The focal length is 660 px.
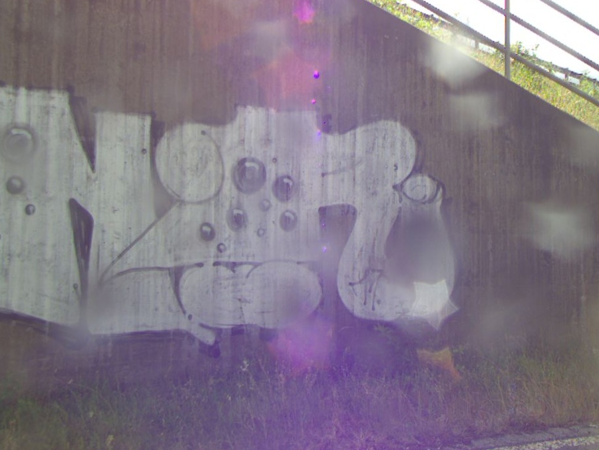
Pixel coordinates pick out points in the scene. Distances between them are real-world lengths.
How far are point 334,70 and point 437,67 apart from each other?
3.83ft

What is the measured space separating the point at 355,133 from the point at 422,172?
2.67ft

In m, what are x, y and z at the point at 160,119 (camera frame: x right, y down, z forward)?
(-1.18, -0.86, 5.58)

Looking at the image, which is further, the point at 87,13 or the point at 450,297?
the point at 450,297

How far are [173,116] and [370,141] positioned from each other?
1927 millimetres

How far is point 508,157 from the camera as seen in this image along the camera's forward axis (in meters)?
6.85

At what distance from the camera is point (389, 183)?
20.9 ft

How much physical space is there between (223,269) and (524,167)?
3.43m

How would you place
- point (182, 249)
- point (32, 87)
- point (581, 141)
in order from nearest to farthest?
point (32, 87) → point (182, 249) → point (581, 141)

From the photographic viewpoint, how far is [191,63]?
5666mm

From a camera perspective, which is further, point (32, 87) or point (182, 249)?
point (182, 249)

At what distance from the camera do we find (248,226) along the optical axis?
5892 mm

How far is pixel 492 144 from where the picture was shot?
679cm

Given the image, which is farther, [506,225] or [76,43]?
[506,225]

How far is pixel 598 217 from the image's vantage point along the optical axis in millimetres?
7163

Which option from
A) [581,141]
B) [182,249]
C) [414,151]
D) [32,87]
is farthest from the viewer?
[581,141]

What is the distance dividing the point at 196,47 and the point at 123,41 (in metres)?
0.63

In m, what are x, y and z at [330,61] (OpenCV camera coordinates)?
(0.30, -1.49, 6.16)

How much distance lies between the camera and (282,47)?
597 centimetres

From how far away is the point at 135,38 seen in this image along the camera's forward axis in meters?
5.48

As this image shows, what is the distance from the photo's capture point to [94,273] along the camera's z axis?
17.5 feet

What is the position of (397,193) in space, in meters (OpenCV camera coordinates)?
(0.97, -0.30, 6.45)

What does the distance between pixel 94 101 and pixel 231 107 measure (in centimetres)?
117
